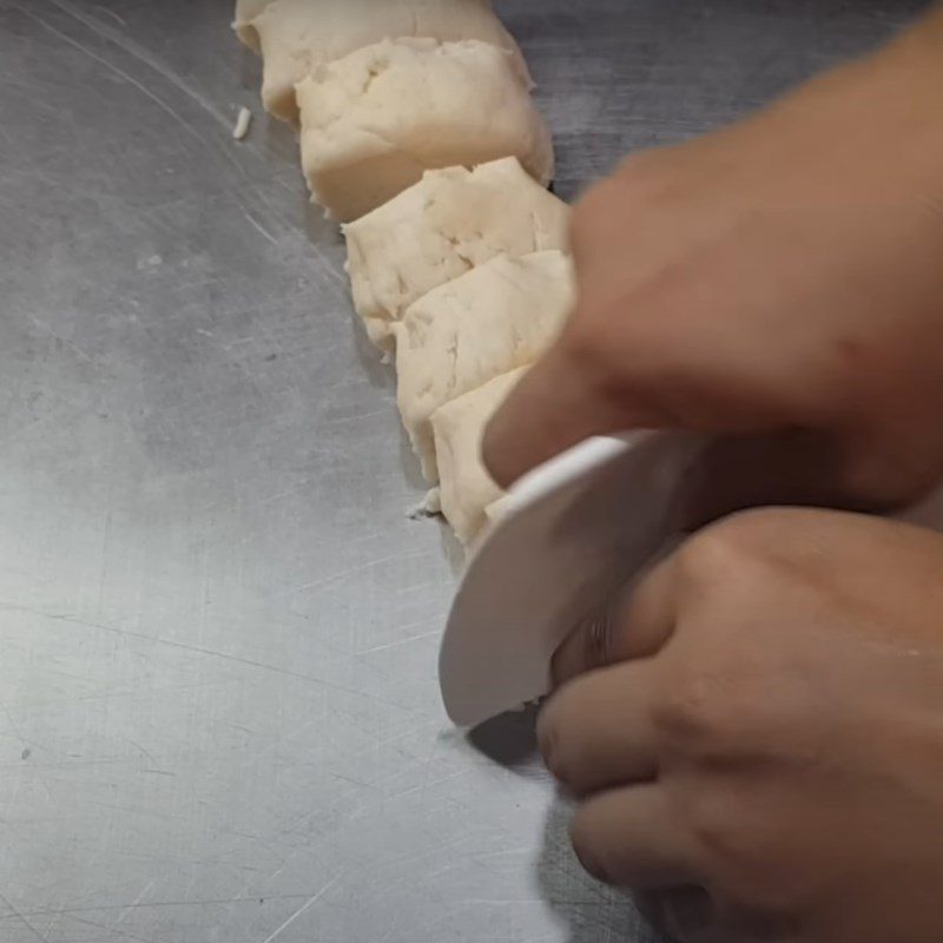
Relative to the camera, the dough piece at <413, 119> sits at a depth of 47 cm.
